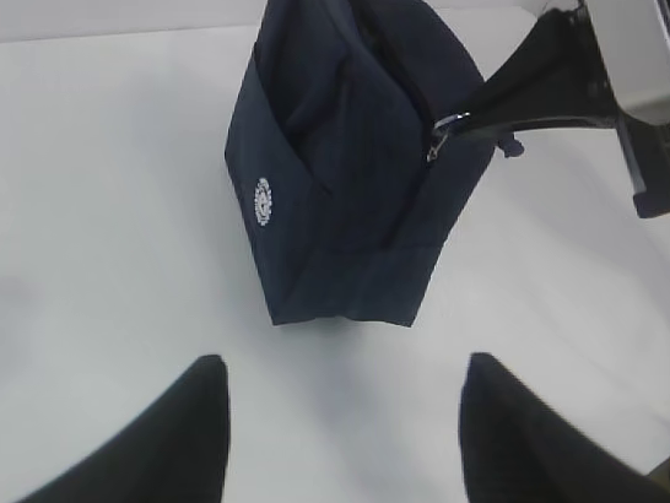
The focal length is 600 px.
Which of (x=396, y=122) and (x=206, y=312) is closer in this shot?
(x=396, y=122)

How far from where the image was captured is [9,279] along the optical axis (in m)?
0.433

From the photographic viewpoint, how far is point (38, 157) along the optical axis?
1.637 feet

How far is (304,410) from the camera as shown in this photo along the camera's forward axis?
44.0cm

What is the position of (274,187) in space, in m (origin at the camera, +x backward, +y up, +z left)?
(-0.404, 0.043, 0.041)

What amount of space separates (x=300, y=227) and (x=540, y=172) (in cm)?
40.7

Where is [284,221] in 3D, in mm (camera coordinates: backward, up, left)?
(-398, 20, 34)

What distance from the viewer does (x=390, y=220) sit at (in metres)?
0.362

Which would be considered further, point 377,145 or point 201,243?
point 201,243

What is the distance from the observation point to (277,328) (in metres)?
0.471

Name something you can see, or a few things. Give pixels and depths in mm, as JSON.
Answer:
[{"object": "small round white logo", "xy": [264, 200], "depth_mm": 423}]

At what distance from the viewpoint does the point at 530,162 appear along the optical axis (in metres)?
0.694

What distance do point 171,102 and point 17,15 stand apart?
0.495 ft

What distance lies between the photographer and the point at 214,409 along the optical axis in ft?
0.338

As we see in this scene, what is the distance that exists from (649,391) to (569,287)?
0.114 meters

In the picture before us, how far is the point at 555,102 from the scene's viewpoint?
0.248 m

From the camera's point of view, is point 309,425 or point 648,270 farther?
point 648,270

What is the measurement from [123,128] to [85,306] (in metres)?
0.184
